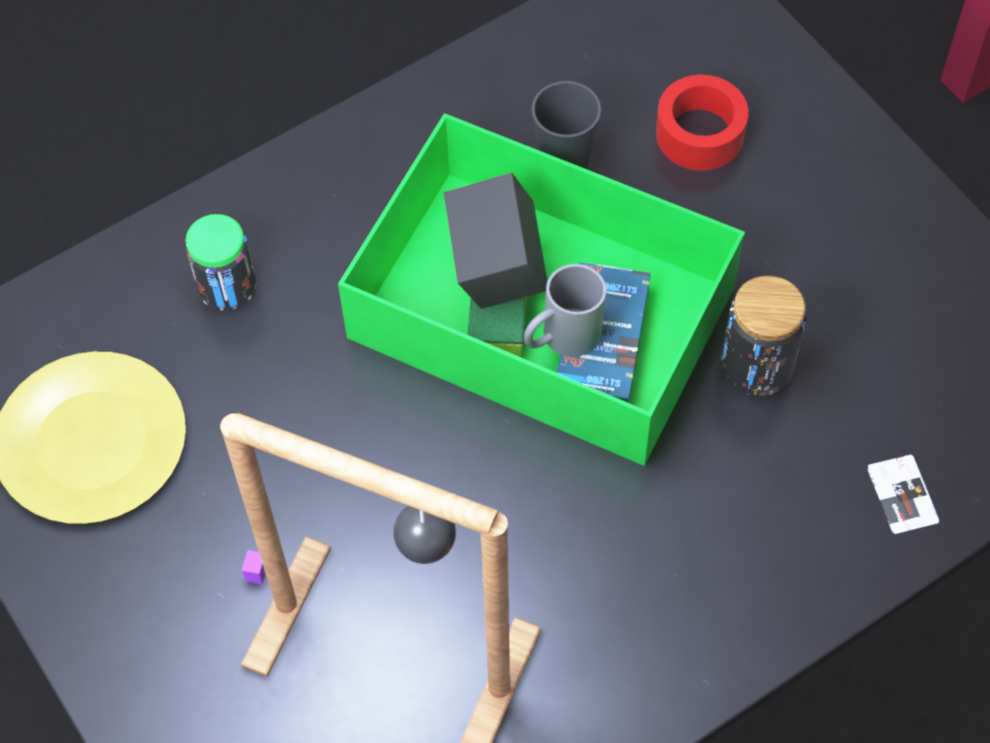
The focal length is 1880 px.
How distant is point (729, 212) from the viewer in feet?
7.483

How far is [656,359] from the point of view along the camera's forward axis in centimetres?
218.1

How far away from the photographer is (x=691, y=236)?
7.131 ft

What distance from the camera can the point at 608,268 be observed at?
219.7 cm

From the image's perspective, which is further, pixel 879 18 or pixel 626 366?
pixel 879 18

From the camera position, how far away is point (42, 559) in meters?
2.073

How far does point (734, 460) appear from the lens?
6.954 feet

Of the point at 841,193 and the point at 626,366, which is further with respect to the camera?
the point at 841,193

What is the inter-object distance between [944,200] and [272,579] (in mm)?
945

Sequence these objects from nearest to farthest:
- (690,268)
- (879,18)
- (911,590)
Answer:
(911,590), (690,268), (879,18)

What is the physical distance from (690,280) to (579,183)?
178 millimetres

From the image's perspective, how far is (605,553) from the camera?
6.782 feet

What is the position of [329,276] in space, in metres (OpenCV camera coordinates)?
(-0.198, -0.113, 2.245)

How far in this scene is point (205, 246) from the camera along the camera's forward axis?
2137 millimetres

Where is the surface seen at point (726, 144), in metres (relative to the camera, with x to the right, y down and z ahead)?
(0.280, -0.274, 2.276)

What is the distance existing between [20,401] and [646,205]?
29.55 inches

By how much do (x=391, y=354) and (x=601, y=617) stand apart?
0.401 m
